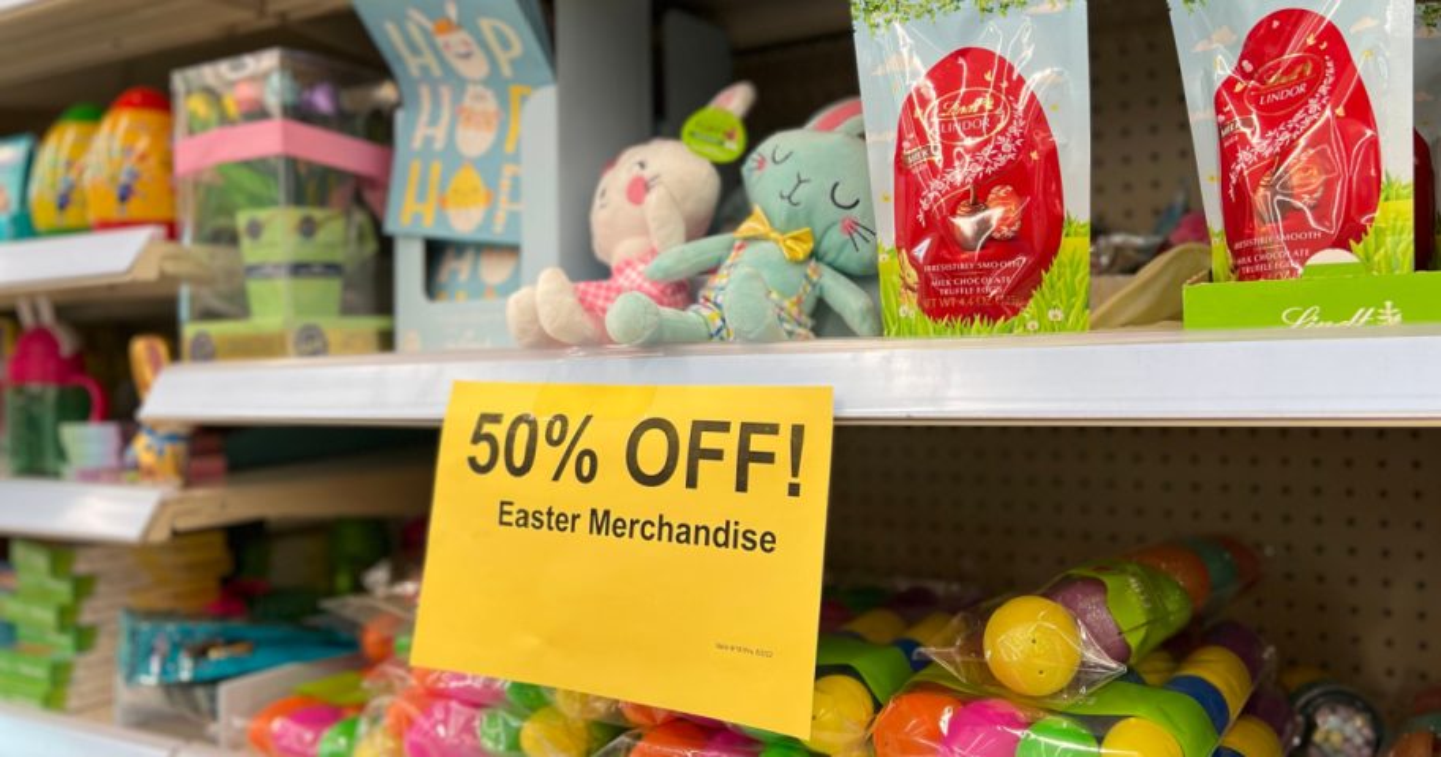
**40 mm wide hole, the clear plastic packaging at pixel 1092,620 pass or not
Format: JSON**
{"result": false}

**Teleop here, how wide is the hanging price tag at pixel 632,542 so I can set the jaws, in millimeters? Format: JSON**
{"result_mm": 240}

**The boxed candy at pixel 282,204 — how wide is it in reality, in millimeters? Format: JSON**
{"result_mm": 162}

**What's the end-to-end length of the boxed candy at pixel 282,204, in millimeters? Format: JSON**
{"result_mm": 243}

